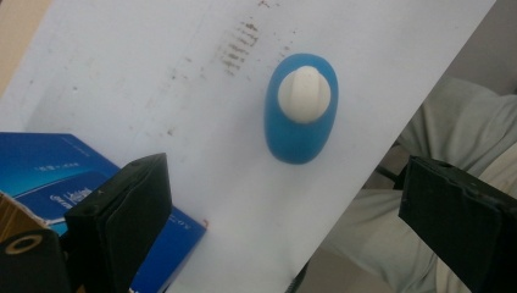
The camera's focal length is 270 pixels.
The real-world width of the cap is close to 31 millimeters.
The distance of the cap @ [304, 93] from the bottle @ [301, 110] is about 11 millimeters.
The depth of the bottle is 163 millimeters.
